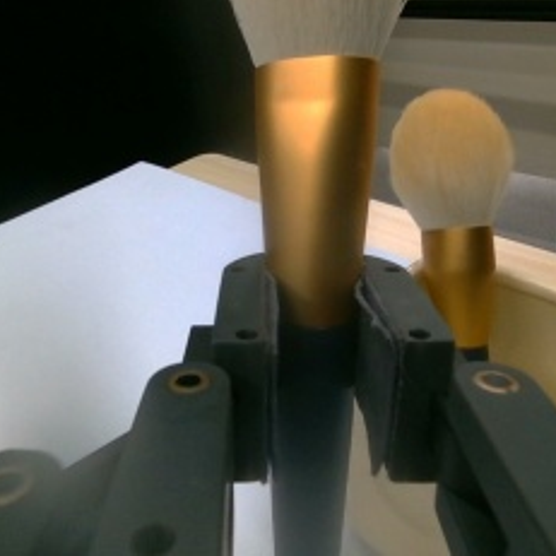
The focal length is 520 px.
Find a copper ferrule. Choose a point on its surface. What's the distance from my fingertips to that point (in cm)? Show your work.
Where the fingertips would meet: at (305, 296), depth ≈ 11.2 cm
Copper ferrule: at (316, 109), depth ≈ 7.9 cm
Ahead = object depth - fingertip depth = 7.9 - 11.2 = -3.3 cm
Right of the fingertips ≈ -0.1 cm
Down from the fingertips ≈ -3.0 cm
Straight-line distance = √(ahead² + right² + down²) = √((-3.3)² + (-0.1)² + (-3.0)²) = 4.5 cm
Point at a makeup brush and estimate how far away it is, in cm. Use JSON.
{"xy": [451, 148], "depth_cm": 18.1}
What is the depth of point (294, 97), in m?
0.080
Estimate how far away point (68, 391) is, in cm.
33.2
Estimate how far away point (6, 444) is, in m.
0.301
